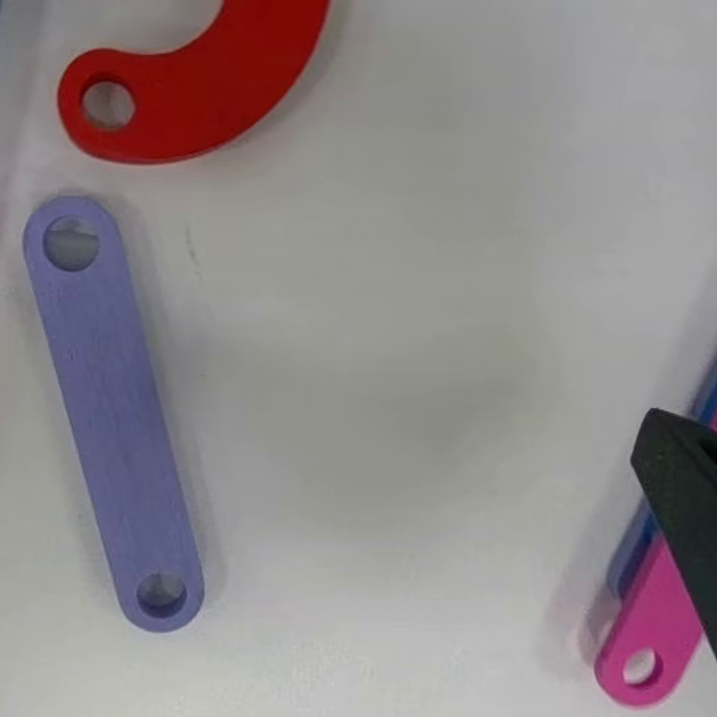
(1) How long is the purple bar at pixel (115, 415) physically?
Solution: 9 centimetres.
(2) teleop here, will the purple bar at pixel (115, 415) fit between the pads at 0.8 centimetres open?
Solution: No.
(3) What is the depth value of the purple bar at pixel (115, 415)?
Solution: 17 centimetres.
